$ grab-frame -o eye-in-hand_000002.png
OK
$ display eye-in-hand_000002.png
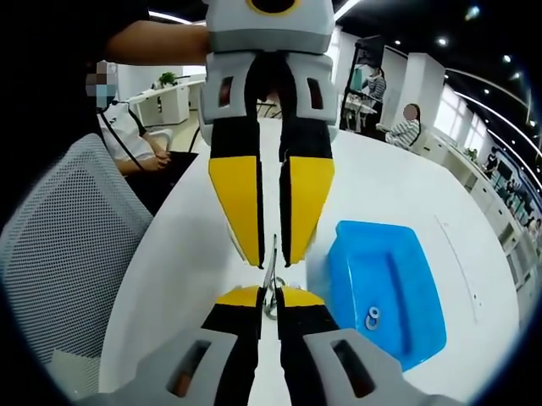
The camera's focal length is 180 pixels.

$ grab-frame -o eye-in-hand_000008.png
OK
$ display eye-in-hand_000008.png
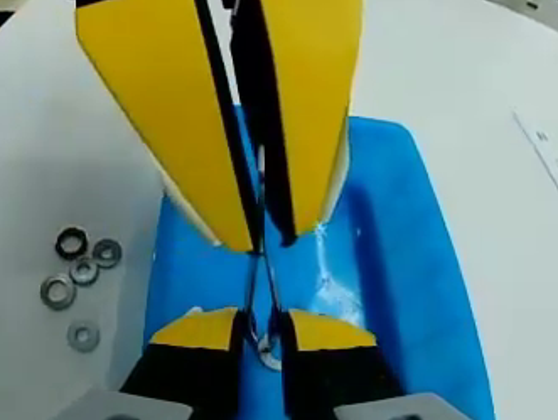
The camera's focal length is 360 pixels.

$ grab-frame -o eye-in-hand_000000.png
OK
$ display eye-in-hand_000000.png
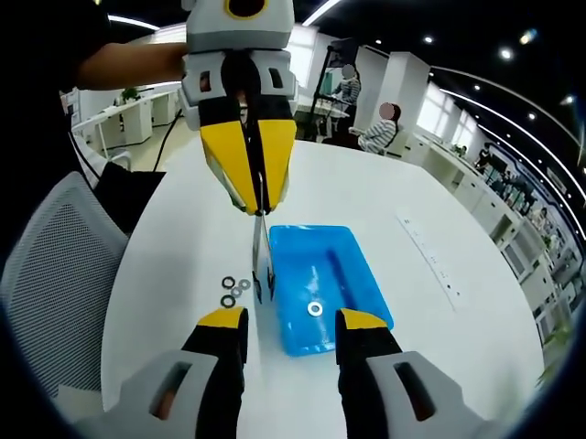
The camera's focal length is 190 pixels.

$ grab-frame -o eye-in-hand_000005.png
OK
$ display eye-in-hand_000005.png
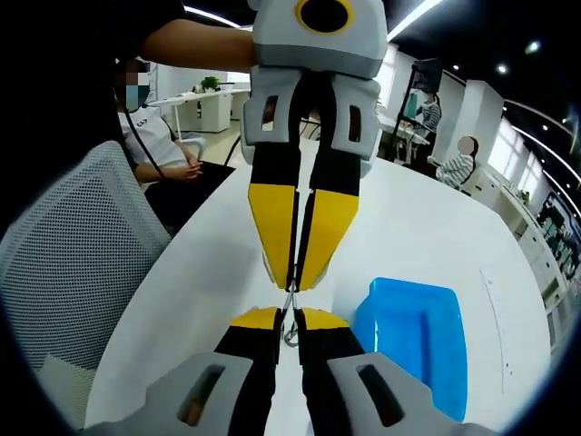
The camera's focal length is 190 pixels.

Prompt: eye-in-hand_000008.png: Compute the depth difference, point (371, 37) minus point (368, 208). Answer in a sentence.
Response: The camera's distance to point (371, 37) is greater than its distance to point (368, 208) by 5.9 in.

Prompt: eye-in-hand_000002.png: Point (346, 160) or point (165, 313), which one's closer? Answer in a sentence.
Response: Out of point (165, 313) and point (346, 160), closest to the camera is point (165, 313).

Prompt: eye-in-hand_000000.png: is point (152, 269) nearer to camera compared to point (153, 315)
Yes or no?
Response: No.

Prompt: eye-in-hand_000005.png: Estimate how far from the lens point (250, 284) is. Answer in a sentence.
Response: Judging by eye, point (250, 284) is 7.8 in from the camera.

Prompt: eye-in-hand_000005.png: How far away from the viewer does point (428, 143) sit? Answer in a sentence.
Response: Measured from the camera, point (428, 143) is 62.4 in away.

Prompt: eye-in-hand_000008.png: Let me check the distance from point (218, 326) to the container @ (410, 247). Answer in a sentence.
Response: Between point (218, 326) and the container @ (410, 247), the distance is 4.2 in.

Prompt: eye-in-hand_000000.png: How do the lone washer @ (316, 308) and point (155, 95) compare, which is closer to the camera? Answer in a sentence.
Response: The lone washer @ (316, 308) and point (155, 95) differ in depth, and the closer of them is the lone washer @ (316, 308).

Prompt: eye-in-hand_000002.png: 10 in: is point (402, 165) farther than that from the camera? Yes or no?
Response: Yes.

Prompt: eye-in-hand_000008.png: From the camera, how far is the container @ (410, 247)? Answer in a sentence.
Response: The distance from the camera to the container @ (410, 247) comes out to 6.5 in.

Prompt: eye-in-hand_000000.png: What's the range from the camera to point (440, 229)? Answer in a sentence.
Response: The camera is separated from point (440, 229) by 17.9 in.

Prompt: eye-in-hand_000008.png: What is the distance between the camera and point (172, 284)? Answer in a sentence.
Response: From where the picture was taken, point (172, 284) is about 5.9 in away.

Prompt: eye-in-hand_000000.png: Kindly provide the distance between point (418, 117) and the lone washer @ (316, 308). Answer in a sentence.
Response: A string stretched from point (418, 117) to the lone washer @ (316, 308) would measure 206.8 in.

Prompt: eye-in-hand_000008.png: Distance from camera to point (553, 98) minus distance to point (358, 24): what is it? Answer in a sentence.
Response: Subtracting the depth of point (358, 24) from that of point (553, 98) gives 12.7 in.

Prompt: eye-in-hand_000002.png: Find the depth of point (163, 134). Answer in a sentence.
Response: The z-distance from the camera to point (163, 134) is 33.1 in.

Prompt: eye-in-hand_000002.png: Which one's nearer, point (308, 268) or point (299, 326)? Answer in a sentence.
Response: Between point (299, 326) and point (308, 268), the nearer to the camera turns out to be point (299, 326).

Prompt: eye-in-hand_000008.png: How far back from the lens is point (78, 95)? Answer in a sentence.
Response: Seen from the camera, point (78, 95) lies at a depth of 8.9 in.

